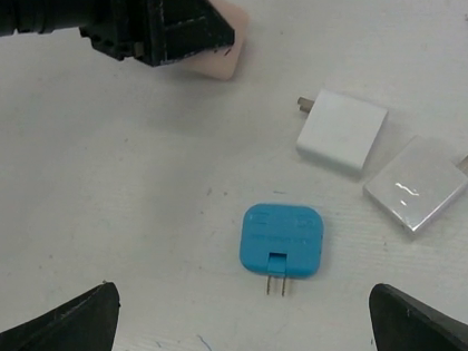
> To push the white plug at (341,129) off the farther of the photo's left and right edges, which side of it do I poke, right or left?
Right
> If someone accidentally deleted half the image and the white plug survived, which half went, right or left?
Left
> If this photo were mirrored left to right, would the white charger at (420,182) end up on the left half?
Yes
> To tow the white charger toward the nearer side edge of the picture, do you pull it left?
No
